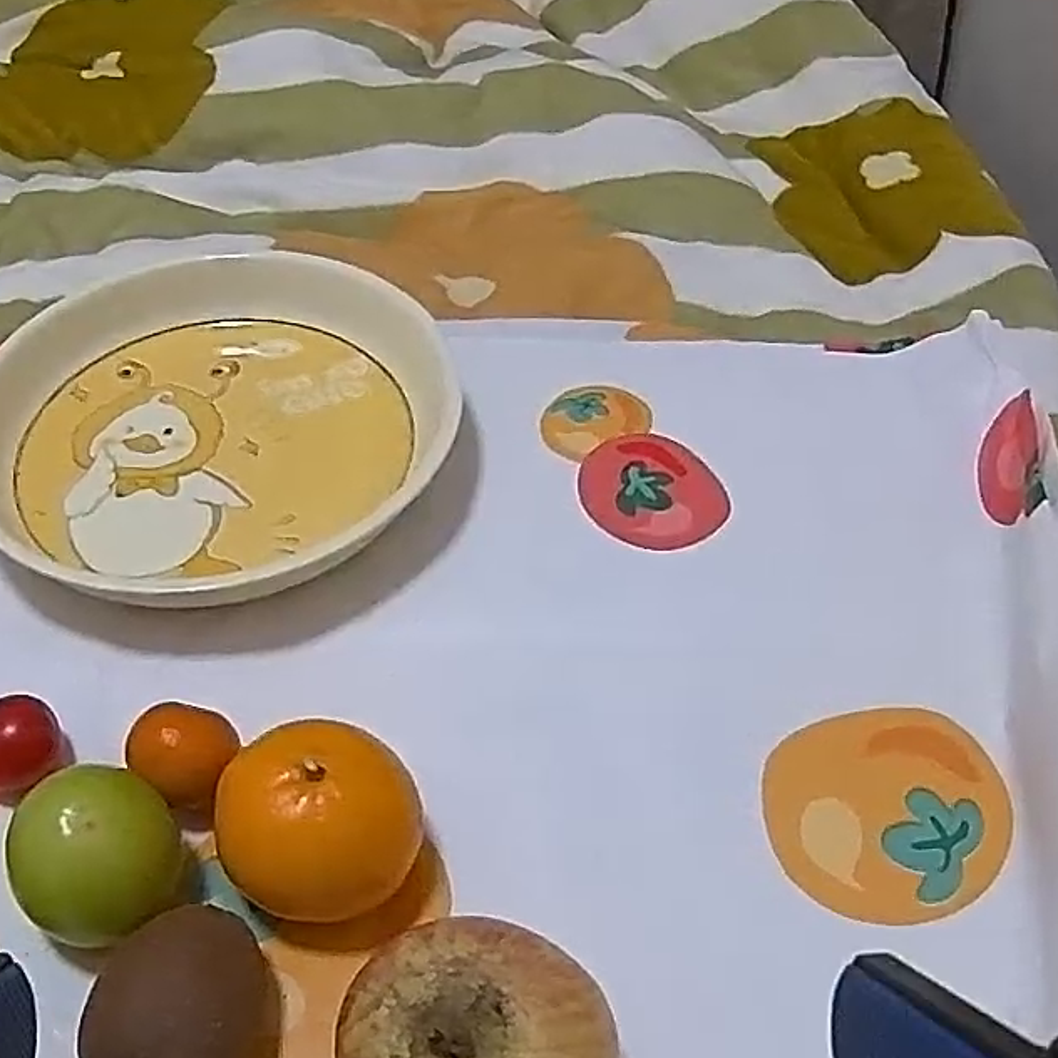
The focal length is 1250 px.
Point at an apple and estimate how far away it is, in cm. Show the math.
Location: (91, 844)
Edges: (45, 779), (138, 927)
Apparent size = √((138 - 45)² + (927 - 779)²) = 175 px
True size ≈ 5.0 cm
Depth = focal length · true size / apparent size = 1250 · 5.0 / 175 = 35.7 cm
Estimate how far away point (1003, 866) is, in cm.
37.7
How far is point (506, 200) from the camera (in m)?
0.881
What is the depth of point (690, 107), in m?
1.026
